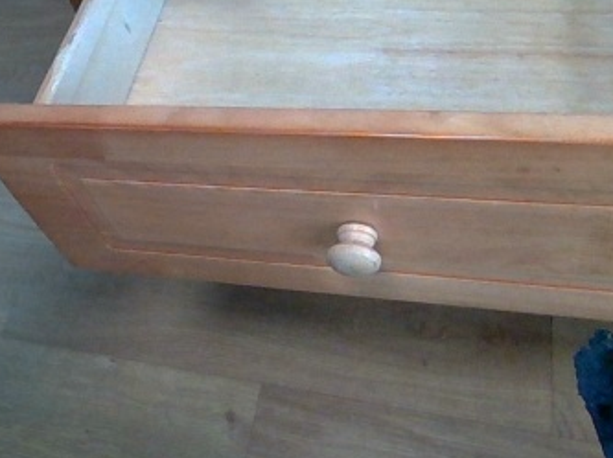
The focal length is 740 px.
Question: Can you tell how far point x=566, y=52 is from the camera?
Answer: About 43.2 cm

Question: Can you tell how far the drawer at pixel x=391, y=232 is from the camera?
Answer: About 34.2 cm

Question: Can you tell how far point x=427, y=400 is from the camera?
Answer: About 64.7 cm

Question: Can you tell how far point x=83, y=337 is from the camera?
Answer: About 72.3 cm

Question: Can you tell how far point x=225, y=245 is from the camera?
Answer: About 38.2 cm

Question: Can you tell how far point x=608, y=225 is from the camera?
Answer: About 31.2 cm

